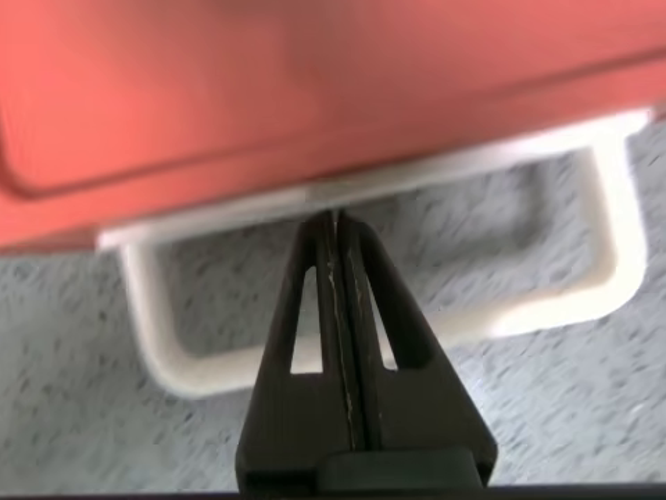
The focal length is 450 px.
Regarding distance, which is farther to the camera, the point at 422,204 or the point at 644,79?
the point at 422,204

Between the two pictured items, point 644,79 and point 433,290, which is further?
point 433,290

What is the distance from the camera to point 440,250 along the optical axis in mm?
177

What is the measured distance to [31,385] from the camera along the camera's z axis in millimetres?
172

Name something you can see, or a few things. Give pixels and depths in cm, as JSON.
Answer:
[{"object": "white loop handle", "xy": [605, 271], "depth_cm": 13.5}]

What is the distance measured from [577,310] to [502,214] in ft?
0.177

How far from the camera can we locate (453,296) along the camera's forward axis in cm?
17.7

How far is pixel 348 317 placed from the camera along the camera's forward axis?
89 millimetres

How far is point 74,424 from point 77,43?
14.7cm

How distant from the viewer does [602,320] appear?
7.06 inches

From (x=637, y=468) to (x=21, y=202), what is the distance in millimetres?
225

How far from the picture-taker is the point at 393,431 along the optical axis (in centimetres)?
6.7

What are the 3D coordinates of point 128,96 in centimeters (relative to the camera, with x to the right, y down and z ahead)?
(-4.7, -3.5, 9.8)

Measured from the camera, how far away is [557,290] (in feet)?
0.451

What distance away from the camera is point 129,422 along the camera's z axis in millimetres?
174

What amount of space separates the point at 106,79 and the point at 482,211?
137 millimetres

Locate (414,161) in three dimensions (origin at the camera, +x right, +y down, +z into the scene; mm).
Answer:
(19, -21, 108)
